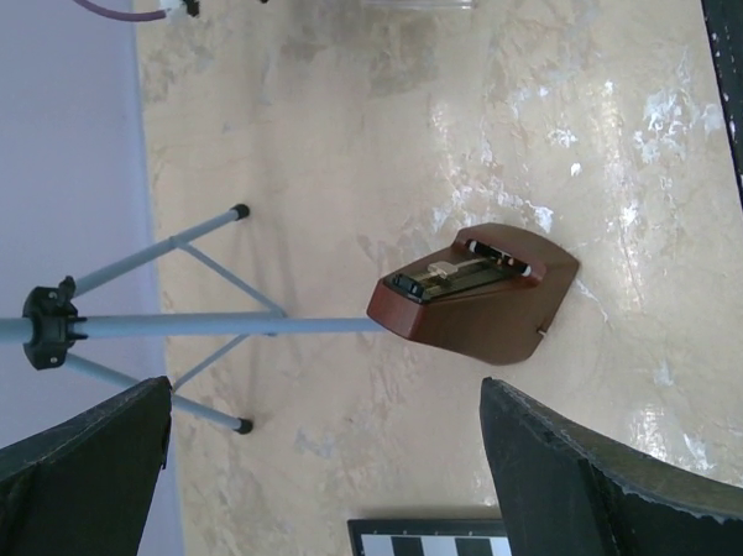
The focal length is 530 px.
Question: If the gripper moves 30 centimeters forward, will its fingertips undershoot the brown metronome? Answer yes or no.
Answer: no

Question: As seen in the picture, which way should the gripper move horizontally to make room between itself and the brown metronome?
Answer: left

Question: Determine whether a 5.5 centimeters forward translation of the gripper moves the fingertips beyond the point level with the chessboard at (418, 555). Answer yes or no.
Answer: no

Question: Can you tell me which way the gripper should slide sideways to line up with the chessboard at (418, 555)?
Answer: right

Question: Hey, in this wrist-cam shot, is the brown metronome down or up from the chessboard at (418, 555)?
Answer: up

